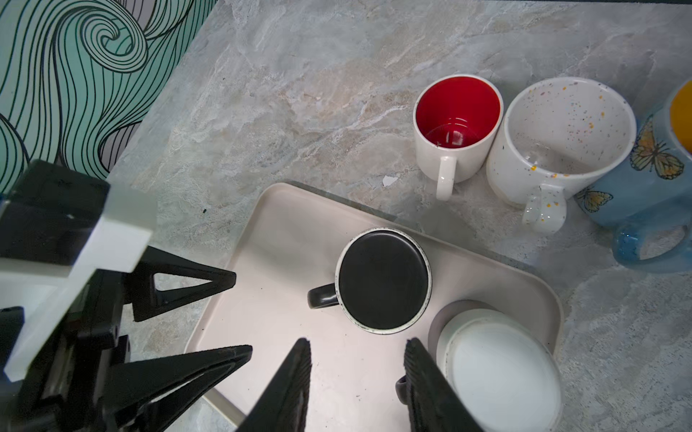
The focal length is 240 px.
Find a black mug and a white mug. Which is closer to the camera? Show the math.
Black mug: pixel (380, 287), depth ≈ 19.6 cm
White mug: pixel (568, 128), depth ≈ 24.4 cm
Compare the depths: 19.6 < 24.4
Closer to the camera: black mug
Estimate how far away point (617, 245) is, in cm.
22.1
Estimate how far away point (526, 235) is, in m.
0.27
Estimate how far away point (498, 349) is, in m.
0.16
